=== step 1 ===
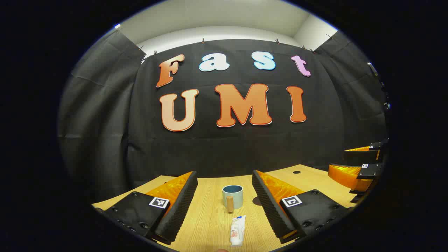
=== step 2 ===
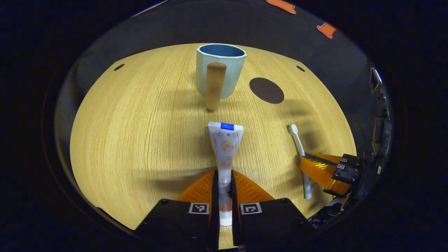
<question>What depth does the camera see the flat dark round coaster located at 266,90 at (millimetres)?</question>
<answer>Around 236 millimetres</answer>
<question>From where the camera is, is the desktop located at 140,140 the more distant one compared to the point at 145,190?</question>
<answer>Yes</answer>
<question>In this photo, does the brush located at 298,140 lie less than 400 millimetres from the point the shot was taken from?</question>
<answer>Yes</answer>
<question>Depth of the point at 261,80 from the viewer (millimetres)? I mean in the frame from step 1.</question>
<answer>Around 731 millimetres</answer>
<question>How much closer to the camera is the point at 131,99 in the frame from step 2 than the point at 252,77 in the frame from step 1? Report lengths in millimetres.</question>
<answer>554 millimetres</answer>
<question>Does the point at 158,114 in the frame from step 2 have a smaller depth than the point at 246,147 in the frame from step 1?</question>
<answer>Yes</answer>
